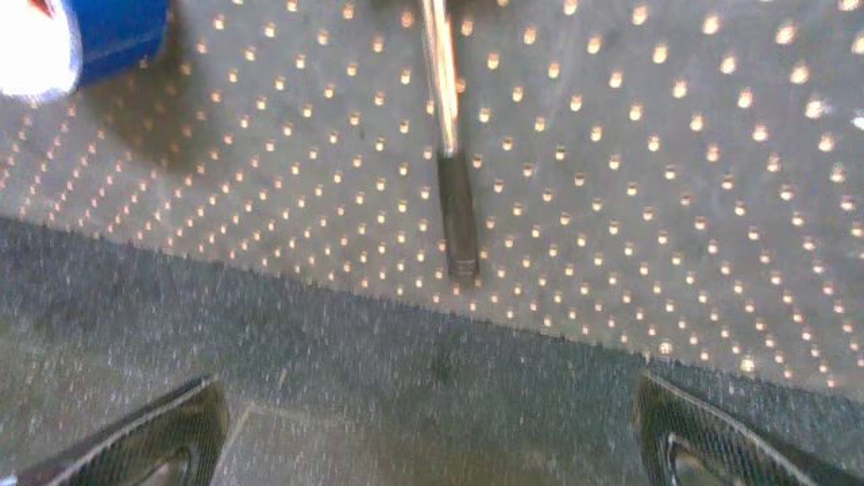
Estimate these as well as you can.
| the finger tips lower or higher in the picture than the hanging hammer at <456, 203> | Lower. |
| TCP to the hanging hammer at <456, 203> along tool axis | 5.9 in. |
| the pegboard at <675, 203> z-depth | 8.5 in. |
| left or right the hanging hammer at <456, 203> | Right. |
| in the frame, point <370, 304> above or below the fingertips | Above. |
